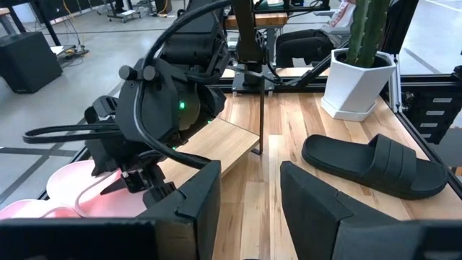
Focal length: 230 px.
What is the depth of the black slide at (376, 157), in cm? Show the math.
True span ≈ 9.6 cm
Edges: (367, 186), (384, 137)
Apparent span = sqrt((384 - 367)^2 + (186 - 137)^2) = 52 px
Depth = focal length * true span / apparent span = 230 * 9.6 / 52 = 42.5 cm
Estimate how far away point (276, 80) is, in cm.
73.9
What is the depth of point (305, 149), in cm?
47.6
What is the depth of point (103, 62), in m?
3.68
